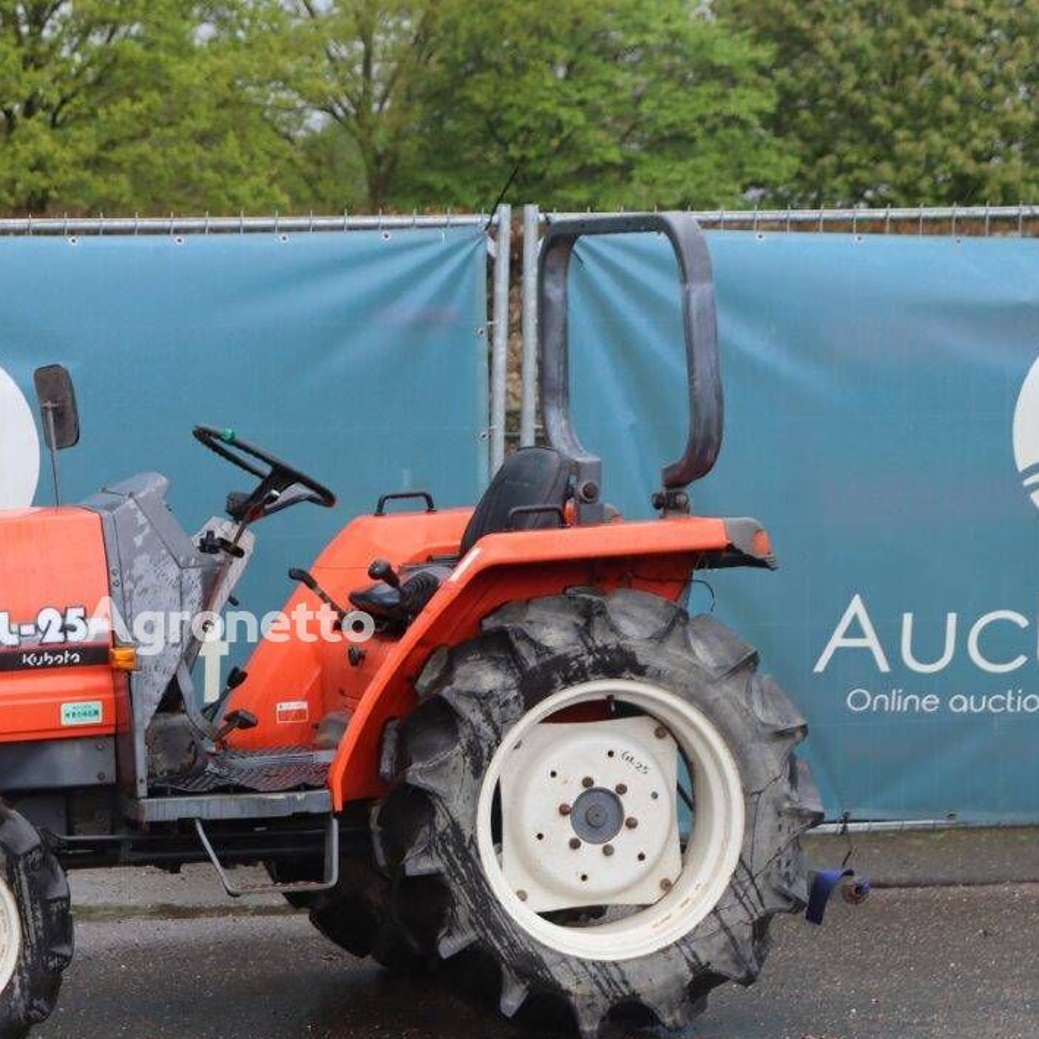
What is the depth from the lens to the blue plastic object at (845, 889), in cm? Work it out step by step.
Edges: (807, 893), (869, 893)
True size parallel to the image plane ≈ 16.5 cm
Size in the image = 869 - 807 = 62 px
Focal length ≈ 2150 px
Depth = focal length · true size / size in the image = 2150 · 16.5 / 62 = 572.2 cm
